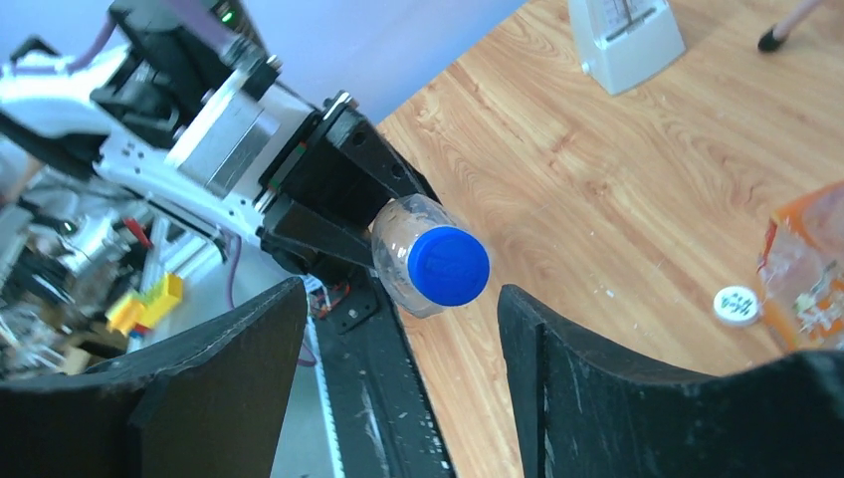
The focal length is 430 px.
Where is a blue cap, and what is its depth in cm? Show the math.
Position in the image: (449, 258)
Endpoints: (419, 237), (478, 295)
Apparent size = √((478 - 419)² + (295 - 237)²) = 83 px
True size ≈ 3.1 cm
Distance = focal length · true size / apparent size = 430 · 3.1 / 83 = 16.1 cm
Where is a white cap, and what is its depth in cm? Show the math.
Position in the image: (737, 303)
Endpoints: (737, 286), (737, 326)
Apparent size = 326 - 286 = 40 px
True size ≈ 3.2 cm
Distance = focal length · true size / apparent size = 430 · 3.2 / 40 = 34.4 cm
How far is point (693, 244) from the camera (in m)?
0.382
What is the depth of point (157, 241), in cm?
108.5
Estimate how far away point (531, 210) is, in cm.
49.9
